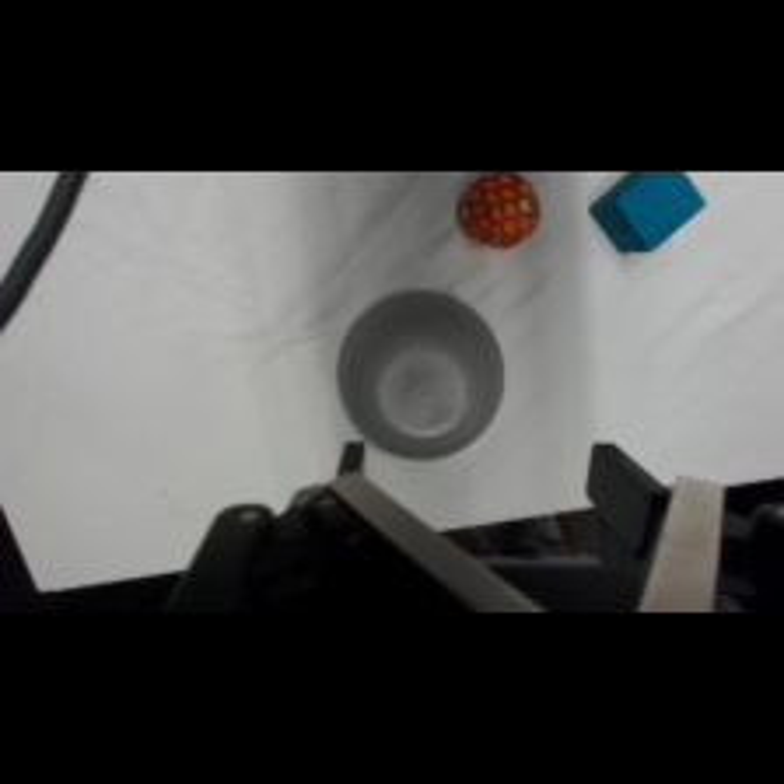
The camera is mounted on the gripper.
### What distance separates the blue cube from the camera? Reply in plain English.
Estimated at 36 centimeters.

### Determine the physical width of the grey bowl. Reply in plain English.
Just about 16 centimeters.

### Next, the distance between the grey bowl seen at (421, 376) and the blue cube seen at (642, 211). Reply in plain English.
About 23 centimeters, straight-line.

### What's the camera depth reading for the grey bowl? Reply in plain English.
Around 41 centimeters.

